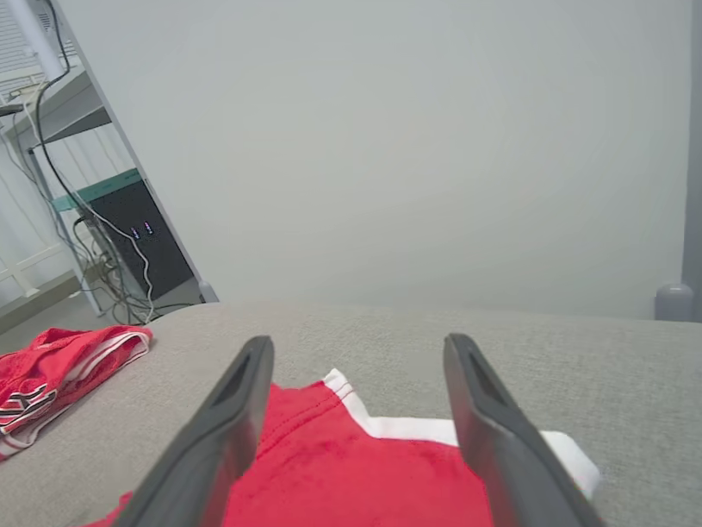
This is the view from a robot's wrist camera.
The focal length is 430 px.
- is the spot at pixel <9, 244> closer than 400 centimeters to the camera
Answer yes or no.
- yes
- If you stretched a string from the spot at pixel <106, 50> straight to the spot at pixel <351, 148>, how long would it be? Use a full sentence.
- The spot at pixel <106, 50> and the spot at pixel <351, 148> are 57.2 centimeters apart.
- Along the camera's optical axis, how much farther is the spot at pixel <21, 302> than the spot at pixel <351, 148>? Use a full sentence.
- Relative to the camera, the spot at pixel <21, 302> is deeper than the spot at pixel <351, 148> by 154.2 centimeters.
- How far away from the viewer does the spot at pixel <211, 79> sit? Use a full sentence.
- From the viewpoint of this photo, the spot at pixel <211, 79> is 75.4 centimeters away.
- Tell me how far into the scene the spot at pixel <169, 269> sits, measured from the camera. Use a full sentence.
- From the viewpoint of this photo, the spot at pixel <169, 269> is 166.8 centimeters away.
